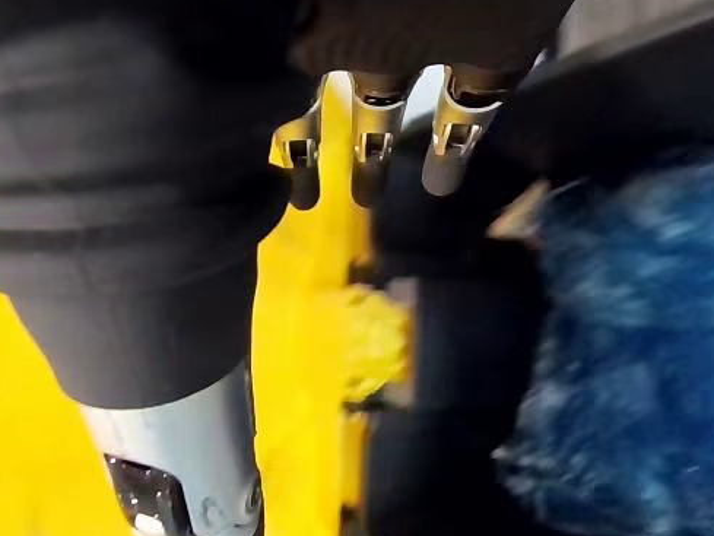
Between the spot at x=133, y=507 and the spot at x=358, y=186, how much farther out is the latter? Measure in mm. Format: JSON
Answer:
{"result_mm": 134}
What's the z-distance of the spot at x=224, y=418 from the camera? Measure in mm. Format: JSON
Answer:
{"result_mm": 61}
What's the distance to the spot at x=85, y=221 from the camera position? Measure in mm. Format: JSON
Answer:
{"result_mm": 46}
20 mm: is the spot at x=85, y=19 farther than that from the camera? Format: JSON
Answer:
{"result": true}
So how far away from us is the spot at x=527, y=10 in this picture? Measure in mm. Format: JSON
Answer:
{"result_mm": 77}
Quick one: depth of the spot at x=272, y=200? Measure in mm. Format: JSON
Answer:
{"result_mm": 59}
